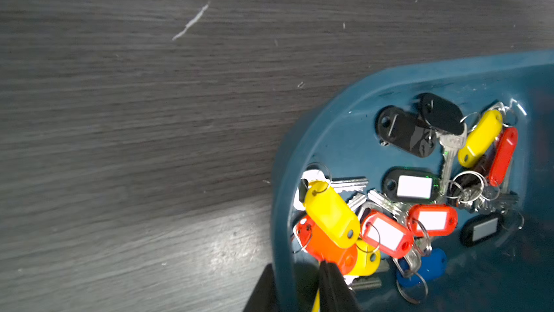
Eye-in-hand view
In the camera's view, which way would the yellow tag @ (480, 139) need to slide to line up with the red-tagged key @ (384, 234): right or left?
left

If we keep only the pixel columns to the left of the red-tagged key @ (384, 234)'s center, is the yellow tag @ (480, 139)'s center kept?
no

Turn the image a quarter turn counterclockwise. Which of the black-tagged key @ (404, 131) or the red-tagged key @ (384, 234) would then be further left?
the black-tagged key

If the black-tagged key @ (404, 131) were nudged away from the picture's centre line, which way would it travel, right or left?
right

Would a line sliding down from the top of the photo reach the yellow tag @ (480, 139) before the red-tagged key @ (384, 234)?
yes

